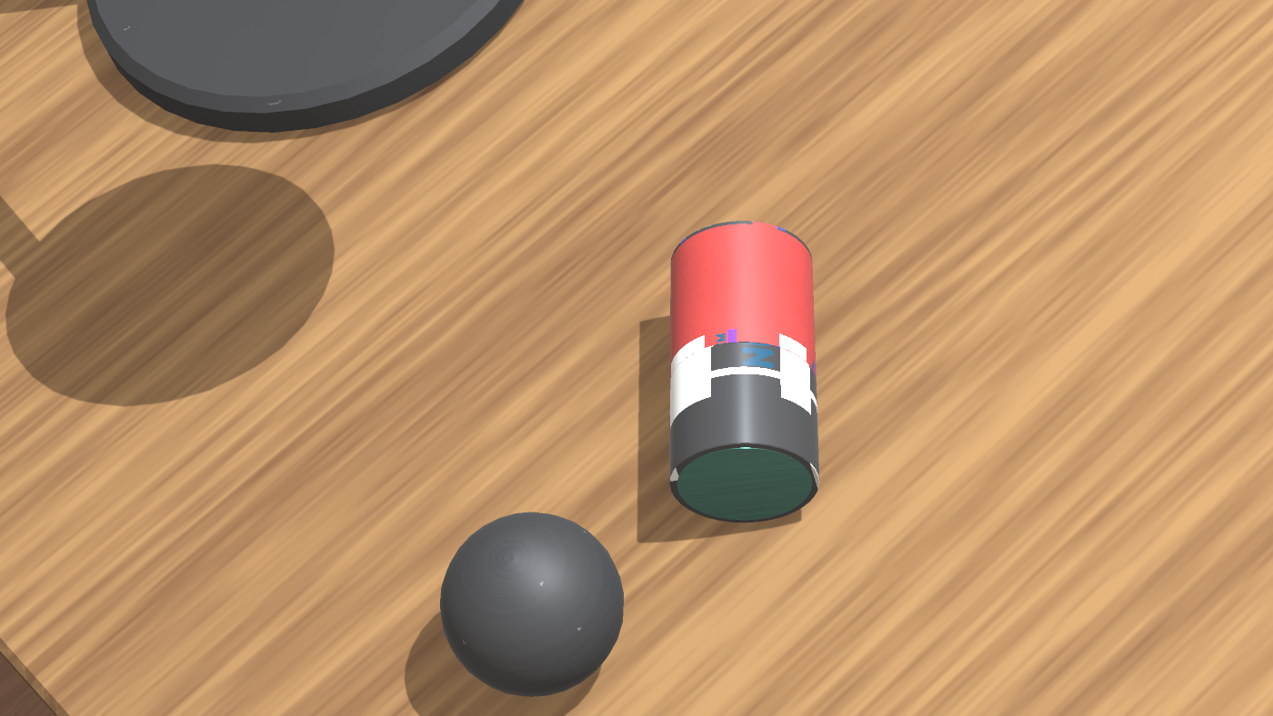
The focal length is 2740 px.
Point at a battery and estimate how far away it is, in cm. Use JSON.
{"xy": [743, 373], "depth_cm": 60.0}
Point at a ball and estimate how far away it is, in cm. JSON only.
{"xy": [532, 604], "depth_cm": 57.3}
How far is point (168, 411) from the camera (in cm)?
67.1
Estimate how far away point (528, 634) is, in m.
0.574
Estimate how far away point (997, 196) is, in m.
0.653
